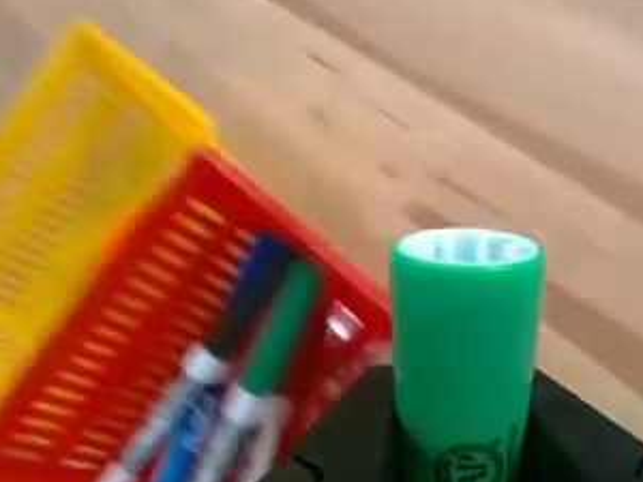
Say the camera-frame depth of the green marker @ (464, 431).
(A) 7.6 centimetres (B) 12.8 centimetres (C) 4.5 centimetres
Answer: (A) 7.6 centimetres
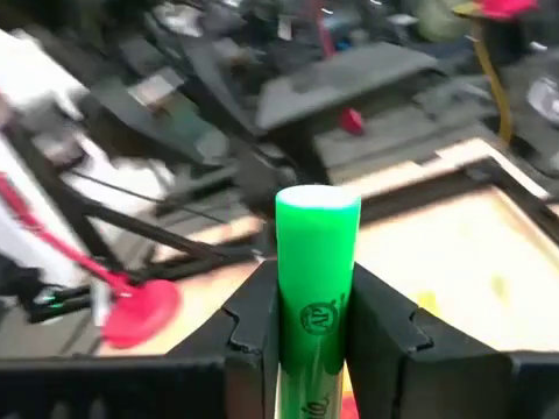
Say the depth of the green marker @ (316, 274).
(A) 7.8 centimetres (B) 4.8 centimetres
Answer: (A) 7.8 centimetres
